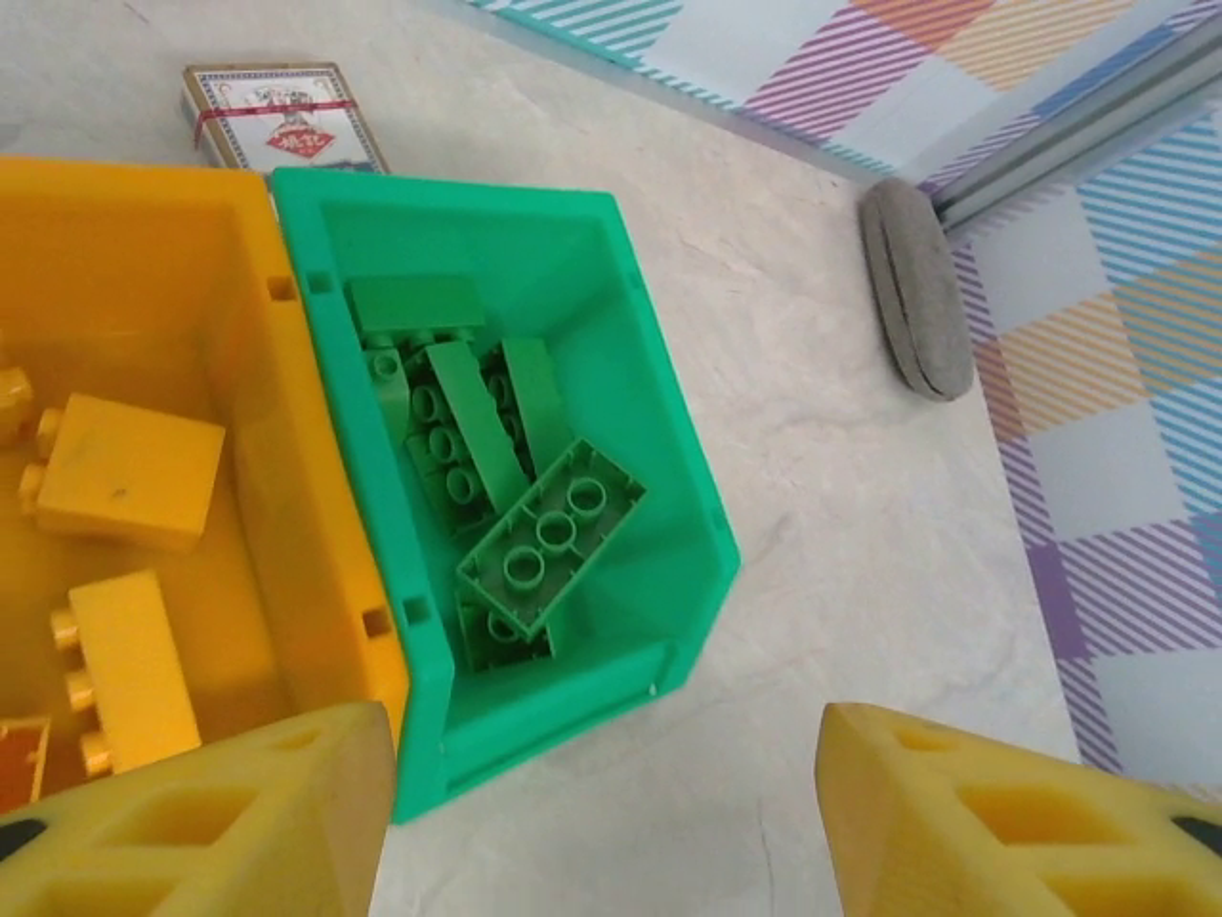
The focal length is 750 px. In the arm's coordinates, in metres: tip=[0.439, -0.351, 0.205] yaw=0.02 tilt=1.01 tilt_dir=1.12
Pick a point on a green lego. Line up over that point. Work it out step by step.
Green lego: pixel (537, 553)
Going straight down, the gripper lands at: (260, 768)
Offset right in the picture ≈ 0.062 m
Offset up in the picture ≈ 0.065 m
Picture right, in the arm's axes = (cos(yaw), sin(yaw)) = (cos(0.02), sin(0.02)) = (1.000, 0.020)
Picture up, in the arm's axes = (-sin(yaw), cos(yaw)) = (-0.020, 1.000)
Move = offset right × picture right + offset up × picture up = 0.062 × (1.000, 0.020) + 0.065 × (-0.020, 1.000) = (0.061, 0.066) m
Target = tip + move = (0.439, -0.351) + (0.061, 0.066) = (0.500, -0.285) m
Length of the move = √(0.061² + 0.066²) = 0.090 m
Lined up before moving (within 0.02 m)? 0.090 ≥ 0.02, so no
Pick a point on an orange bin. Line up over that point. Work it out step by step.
Orange bin: pixel (149, 291)
Going straight down, the gripper lands at: (260, 768)
Offset right in the picture ≈ -0.060 m
Offset up in the picture ≈ 0.125 m
Picture right, in the arm's axes = (cos(yaw), sin(yaw)) = (cos(0.02), sin(0.02)) = (1.000, 0.020)
Picture up, in the arm's axes = (-sin(yaw), cos(yaw)) = (-0.020, 1.000)
Move = offset right × picture right + offset up × picture up = -0.060 × (1.000, 0.020) + 0.125 × (-0.020, 1.000) = (-0.062, 0.124) m
Target = tip + move = (0.439, -0.351) + (-0.062, 0.124) = (0.377, -0.227) m
Length of the move = √((-0.062)² + 0.124²) = 0.139 m
Lined up before moving (within 0.02 m)? 0.139 ≥ 0.02, so no
